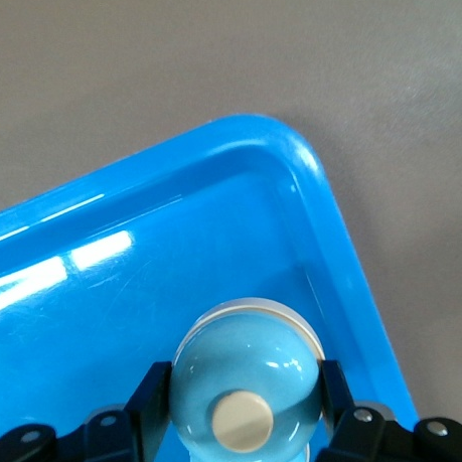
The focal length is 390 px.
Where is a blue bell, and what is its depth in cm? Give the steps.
Position in the image: (244, 386)
Edges: (170, 387), (319, 387)
Size in pixels = 319 - 170 = 149 px
True size: about 5.2 cm
Distance from the camera = focal length * true size / size in pixels = 390 * 5.2 / 149 = 13.6 cm
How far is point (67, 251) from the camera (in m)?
0.21
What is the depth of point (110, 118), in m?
0.20
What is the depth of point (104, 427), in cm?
10.9
